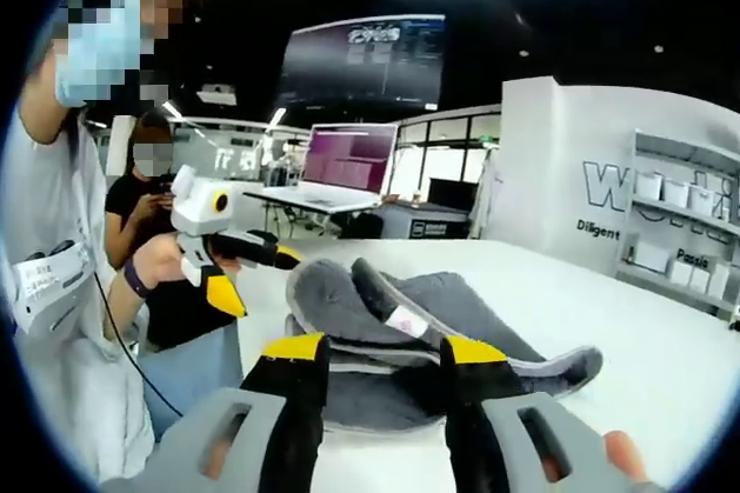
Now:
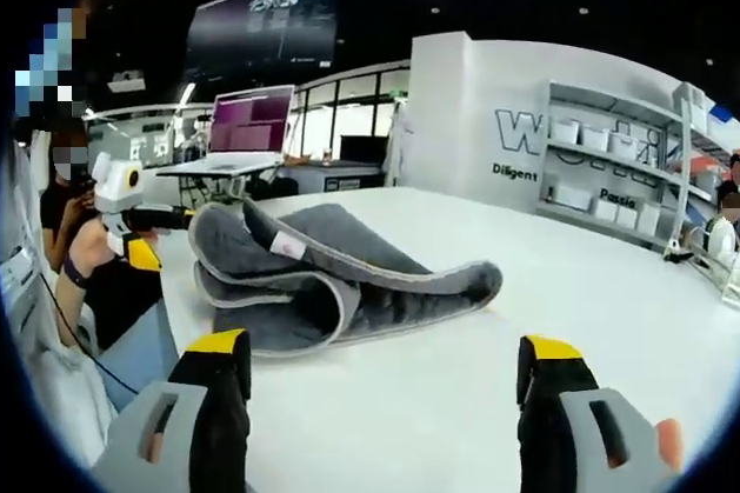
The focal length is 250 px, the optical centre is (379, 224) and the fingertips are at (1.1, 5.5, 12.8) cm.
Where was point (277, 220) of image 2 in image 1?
[396, 292]
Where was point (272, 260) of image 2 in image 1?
[384, 332]
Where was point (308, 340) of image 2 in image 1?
[411, 421]
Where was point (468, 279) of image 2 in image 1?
[572, 364]
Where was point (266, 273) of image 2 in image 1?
[374, 345]
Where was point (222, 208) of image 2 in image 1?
[330, 264]
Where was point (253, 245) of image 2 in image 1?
[364, 313]
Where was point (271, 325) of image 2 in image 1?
[372, 399]
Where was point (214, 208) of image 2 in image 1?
[321, 263]
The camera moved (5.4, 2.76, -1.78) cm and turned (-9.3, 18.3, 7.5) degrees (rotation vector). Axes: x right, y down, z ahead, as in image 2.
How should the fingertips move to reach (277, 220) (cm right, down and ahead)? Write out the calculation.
Same point in image 1: (396, 292)
Lens distortion: too large to triangulate
Depth ≈ 22.2 cm
Right of the camera ≈ -9.6 cm
Down from the camera ≈ -0.4 cm
Offset = (right, down, depth) − fingertips = (-9.6, -0.4, 22.2) − (1.1, 5.5, 12.8) = (-10.7, -5.9, 9.4) cm
Between the fingers? no
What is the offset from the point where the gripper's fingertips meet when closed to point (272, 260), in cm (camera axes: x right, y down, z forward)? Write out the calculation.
Same point in image 1: (384, 332)
Lens distortion: too large to triangulate
Depth ≈ 22.2 cm
Right of the camera ≈ -10.3 cm
Down from the camera ≈ 3.4 cm
Offset = (right, down, depth) − fingertips = (-10.3, 3.4, 22.2) − (1.1, 5.5, 12.8) = (-11.4, -2.1, 9.4) cm
Between the fingers? no
